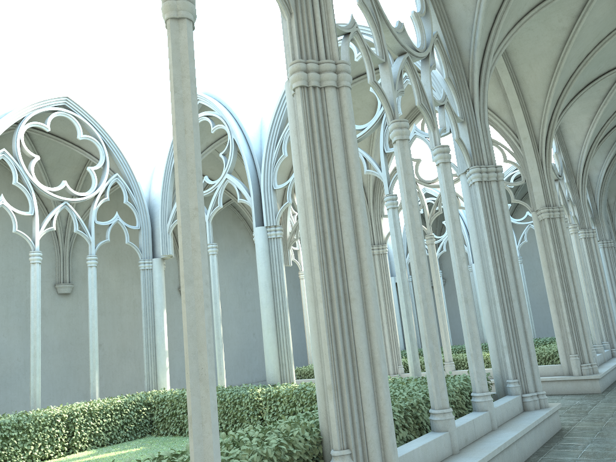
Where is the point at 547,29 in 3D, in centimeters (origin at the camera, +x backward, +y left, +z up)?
(-1116, -501, 422)

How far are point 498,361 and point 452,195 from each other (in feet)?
9.17

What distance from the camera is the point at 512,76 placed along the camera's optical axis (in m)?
12.0

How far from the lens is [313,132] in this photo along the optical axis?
15.2 ft

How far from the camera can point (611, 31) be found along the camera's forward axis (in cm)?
1190

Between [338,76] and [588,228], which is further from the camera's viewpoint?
[588,228]

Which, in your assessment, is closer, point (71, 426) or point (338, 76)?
point (338, 76)

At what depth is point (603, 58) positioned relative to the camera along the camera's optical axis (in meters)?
12.7

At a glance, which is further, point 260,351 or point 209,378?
point 260,351

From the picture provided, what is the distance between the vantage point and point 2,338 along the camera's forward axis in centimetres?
1415

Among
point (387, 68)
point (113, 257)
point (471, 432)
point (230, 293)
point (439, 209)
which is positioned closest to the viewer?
point (471, 432)

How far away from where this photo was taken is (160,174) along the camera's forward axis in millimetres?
14585

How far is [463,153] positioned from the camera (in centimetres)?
843

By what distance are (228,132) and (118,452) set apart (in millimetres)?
6900

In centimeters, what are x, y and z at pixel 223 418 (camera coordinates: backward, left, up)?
(-993, 157, -349)

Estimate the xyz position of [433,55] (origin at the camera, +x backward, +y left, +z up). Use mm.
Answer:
(-8033, -1889, 2640)

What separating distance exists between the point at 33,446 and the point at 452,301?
68.4 feet

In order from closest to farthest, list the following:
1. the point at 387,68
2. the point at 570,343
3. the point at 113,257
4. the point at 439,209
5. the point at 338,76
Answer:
the point at 338,76, the point at 387,68, the point at 570,343, the point at 439,209, the point at 113,257

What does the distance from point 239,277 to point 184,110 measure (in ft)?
61.8

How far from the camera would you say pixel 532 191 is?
12461 millimetres

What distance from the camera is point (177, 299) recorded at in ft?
62.9

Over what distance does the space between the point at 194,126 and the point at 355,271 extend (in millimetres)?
1798

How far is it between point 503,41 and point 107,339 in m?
13.8
